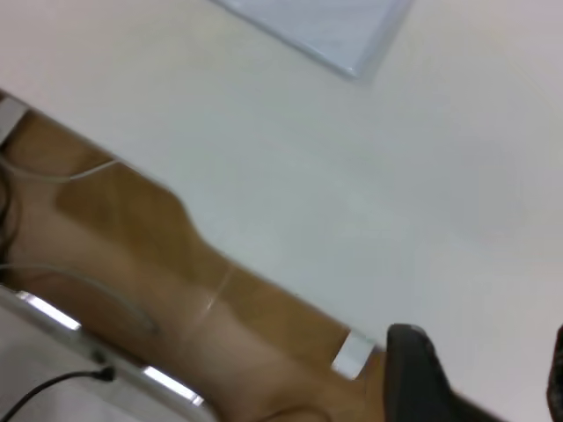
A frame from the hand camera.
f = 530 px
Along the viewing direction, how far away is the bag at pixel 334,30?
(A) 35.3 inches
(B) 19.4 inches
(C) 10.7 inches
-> (B)
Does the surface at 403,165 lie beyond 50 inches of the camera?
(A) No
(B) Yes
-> (A)
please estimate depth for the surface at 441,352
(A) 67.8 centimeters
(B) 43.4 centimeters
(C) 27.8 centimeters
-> (B)
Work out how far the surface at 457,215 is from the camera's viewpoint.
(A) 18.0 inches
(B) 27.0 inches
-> (A)
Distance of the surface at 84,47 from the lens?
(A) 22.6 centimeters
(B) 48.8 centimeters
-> (B)
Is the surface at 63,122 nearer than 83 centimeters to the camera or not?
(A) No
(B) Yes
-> (B)
